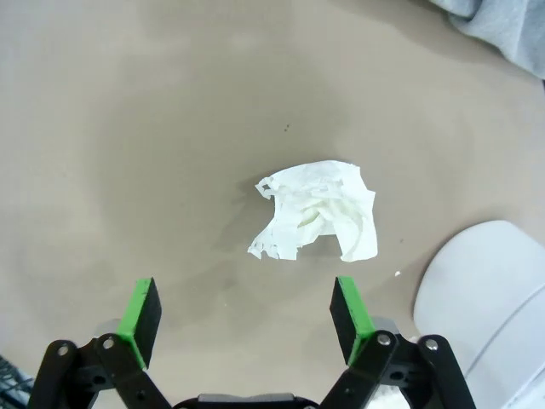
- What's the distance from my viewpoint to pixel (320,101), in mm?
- Approximately 166 mm.
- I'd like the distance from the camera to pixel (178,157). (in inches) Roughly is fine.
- Approximately 7 in.
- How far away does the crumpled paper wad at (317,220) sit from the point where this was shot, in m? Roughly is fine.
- Approximately 0.18 m.
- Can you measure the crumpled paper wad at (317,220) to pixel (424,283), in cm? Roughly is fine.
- Approximately 13 cm.
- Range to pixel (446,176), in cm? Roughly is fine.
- Approximately 20 cm.
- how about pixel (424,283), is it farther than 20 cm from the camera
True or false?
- True.
